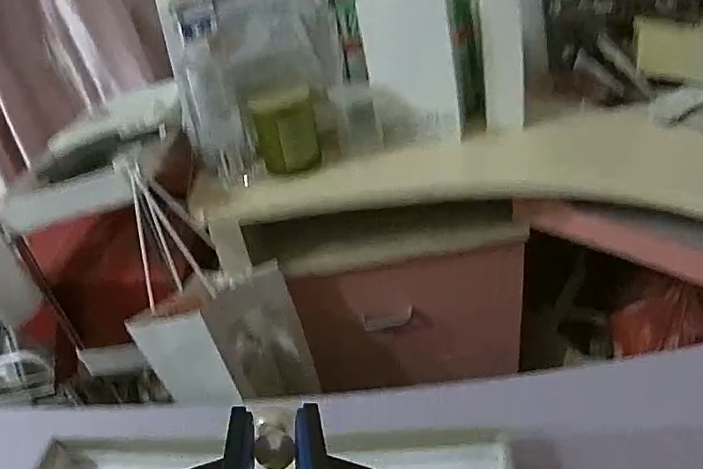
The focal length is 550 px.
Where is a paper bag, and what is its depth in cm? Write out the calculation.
Location: (229, 344)
Edge pixels: (145, 357), (300, 326)
Apparent span = sqrt((300 - 145)^2 + (357 - 326)^2) = 158 px
Real span ≈ 19.8 cm
Depth = focal length * real span / apparent span = 550 * 19.8 / 158 = 68.9 cm
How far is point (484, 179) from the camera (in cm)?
55.1
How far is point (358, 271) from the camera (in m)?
0.672
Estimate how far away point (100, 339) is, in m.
0.735
